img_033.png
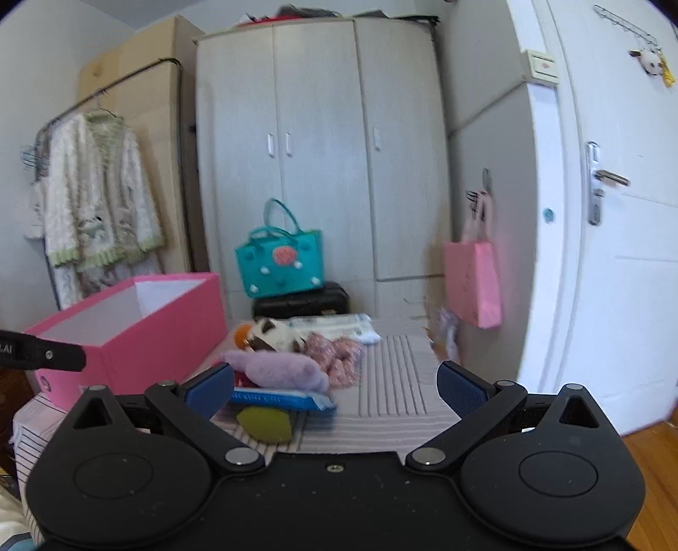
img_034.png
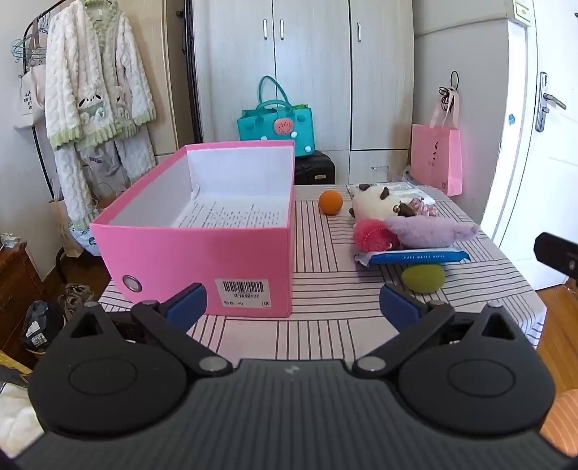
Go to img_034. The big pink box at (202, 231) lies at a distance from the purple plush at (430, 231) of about 231 mm.
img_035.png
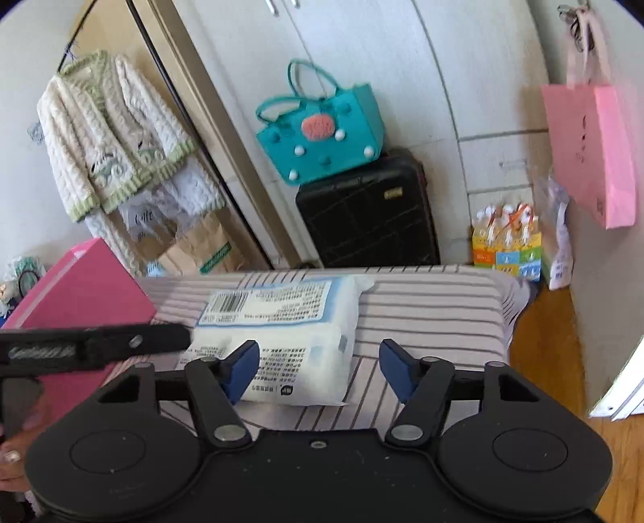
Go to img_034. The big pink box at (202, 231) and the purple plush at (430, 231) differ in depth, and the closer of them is the big pink box.
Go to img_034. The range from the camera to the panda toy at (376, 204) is 356 mm.
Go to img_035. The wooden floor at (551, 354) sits 696 mm from the camera.
